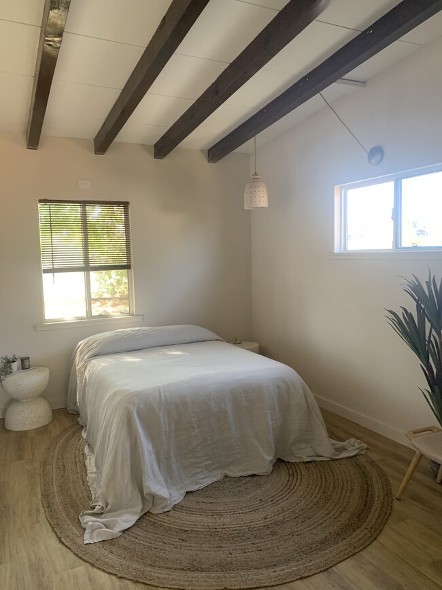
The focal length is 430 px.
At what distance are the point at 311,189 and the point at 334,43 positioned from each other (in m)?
1.38

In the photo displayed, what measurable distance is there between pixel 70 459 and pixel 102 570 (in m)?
1.20

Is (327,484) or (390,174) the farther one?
(390,174)

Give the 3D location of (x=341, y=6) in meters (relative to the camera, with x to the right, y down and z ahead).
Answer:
(0.63, -1.49, 2.25)

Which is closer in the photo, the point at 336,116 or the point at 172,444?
the point at 172,444

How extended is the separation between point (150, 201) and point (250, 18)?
89.8 inches

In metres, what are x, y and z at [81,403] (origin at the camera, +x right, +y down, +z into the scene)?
(-1.13, 0.88, 3.54)

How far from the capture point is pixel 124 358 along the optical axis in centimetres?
350

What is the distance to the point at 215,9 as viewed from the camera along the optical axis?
2.20 meters

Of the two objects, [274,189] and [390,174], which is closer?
[390,174]

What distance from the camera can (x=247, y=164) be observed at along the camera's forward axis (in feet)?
15.7

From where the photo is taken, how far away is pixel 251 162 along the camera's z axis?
479cm

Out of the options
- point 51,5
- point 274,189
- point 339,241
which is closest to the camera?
point 51,5

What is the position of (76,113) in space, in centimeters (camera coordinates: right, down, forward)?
(-115, -144, 346)

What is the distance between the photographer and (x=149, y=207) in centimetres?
434

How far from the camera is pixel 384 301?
3180 millimetres

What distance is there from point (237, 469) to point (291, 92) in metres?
2.64

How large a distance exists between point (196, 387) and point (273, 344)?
2003mm

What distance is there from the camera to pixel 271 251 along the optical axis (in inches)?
177

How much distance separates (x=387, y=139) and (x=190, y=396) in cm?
222

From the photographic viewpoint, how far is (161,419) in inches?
99.5

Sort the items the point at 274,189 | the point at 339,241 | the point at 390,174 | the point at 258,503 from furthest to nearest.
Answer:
1. the point at 274,189
2. the point at 339,241
3. the point at 390,174
4. the point at 258,503

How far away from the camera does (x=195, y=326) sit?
4.16 m
